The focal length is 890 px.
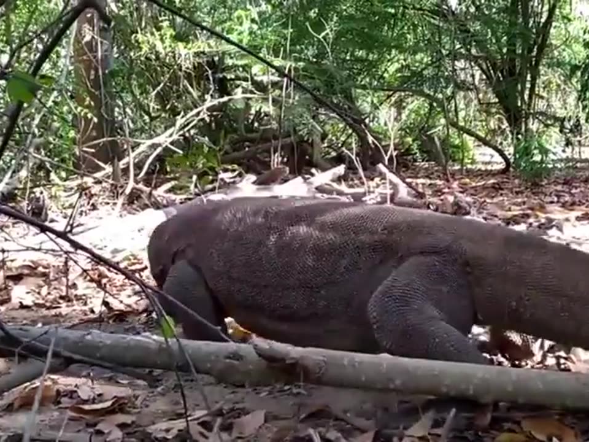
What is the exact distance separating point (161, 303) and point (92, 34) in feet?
15.5

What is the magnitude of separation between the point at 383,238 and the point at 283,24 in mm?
6743

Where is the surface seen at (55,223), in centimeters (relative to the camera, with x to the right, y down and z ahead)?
(-195, 2, 732)

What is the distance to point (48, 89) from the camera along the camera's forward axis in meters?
1.84

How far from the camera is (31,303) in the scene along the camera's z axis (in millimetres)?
5182

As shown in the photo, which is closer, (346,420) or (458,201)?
(346,420)

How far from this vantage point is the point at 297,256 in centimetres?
366

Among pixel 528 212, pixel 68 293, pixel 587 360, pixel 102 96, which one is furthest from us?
pixel 102 96

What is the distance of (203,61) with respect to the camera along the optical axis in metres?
9.38

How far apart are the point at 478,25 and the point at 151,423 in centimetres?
948

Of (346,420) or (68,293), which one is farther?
(68,293)

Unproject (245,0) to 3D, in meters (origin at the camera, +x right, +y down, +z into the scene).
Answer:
(-0.57, -2.58, 10.43)

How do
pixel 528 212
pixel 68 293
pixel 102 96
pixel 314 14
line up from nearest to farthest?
pixel 68 293, pixel 528 212, pixel 102 96, pixel 314 14

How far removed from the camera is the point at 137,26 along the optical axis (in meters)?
8.99

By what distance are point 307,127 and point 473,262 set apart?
6023 millimetres

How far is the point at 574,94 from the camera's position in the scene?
14.3 m

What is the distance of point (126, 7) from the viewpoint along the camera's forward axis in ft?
29.2

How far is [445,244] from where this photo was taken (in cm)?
327

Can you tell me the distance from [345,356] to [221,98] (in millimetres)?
6679

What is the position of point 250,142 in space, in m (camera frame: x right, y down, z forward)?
(-0.49, -0.87, 9.87)

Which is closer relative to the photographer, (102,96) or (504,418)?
(504,418)

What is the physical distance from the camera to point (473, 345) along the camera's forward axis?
118 inches

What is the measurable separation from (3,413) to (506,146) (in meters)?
11.2
